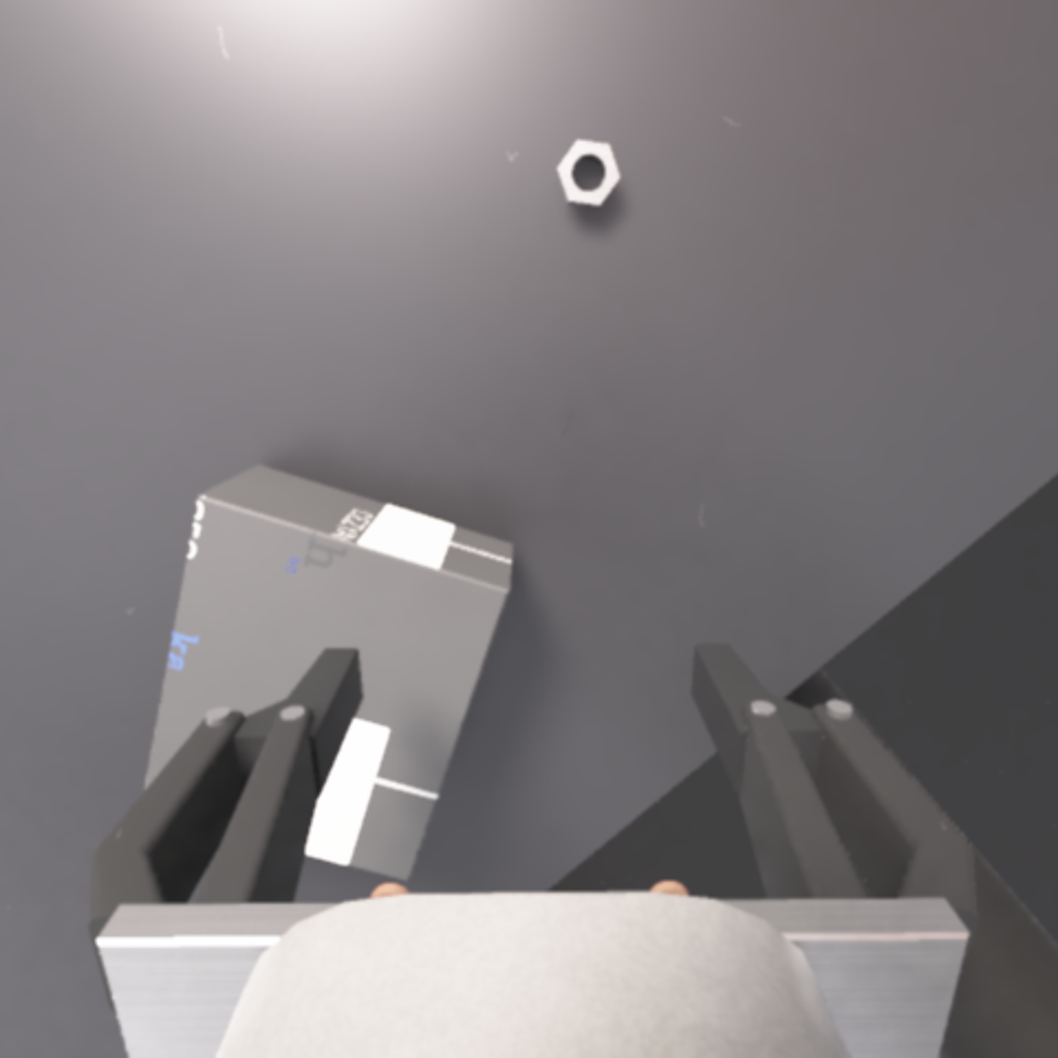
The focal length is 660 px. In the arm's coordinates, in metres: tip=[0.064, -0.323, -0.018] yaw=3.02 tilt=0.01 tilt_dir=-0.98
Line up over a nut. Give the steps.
Nut: at (596, 155)
Where the gripper would land: (527, 564)
Offset right in the image: about 0.021 m
Offset up in the image: about 0.131 m
Image right, in the arm's axes = (cos(yaw), sin(yaw)) = (cos(3.02), sin(3.02)) = (-0.993, 0.121)
Image up, in the arm's axes = (-sin(yaw), cos(yaw)) = (-0.121, -0.993)
Move = offset right * image right + offset up * image up = 0.021 * (-0.993, 0.121) + 0.131 * (-0.121, -0.993) = (-0.037, -0.128) m
Target = tip + move = (0.064, -0.323) + (-0.037, -0.128) = (0.027, -0.451) m
Distance to move = sqrt((-0.037)^2 + (-0.128)^2) = 0.133 m
Lined up before the move (within 0.02 m)? 0.133 >= 0.02, so no
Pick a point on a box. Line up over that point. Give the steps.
Box: at (311, 594)
Where the gripper would land: (527, 564)
Offset right in the image: about -0.064 m
Offset up in the image: about 0.007 m, after correcting for the viewing angle (in raw pixels, the point is below the landing spot)
Image right, in the arm's axes = (cos(yaw), sin(yaw)) = (cos(3.02), sin(3.02)) = (-0.993, 0.121)
Image up, in the arm's axes = (-sin(yaw), cos(yaw)) = (-0.121, -0.993)
Move = offset right * image right + offset up * image up = -0.064 * (-0.993, 0.121) + 0.007 * (-0.121, -0.993) = (0.063, -0.015) m
Target = tip + move = (0.064, -0.323) + (0.063, -0.015) = (0.127, -0.338) m
Distance to move = sqrt(0.063^2 + (-0.015)^2) = 0.065 m
Lined up before the move (within 0.02 m)? 0.065 >= 0.02, so no
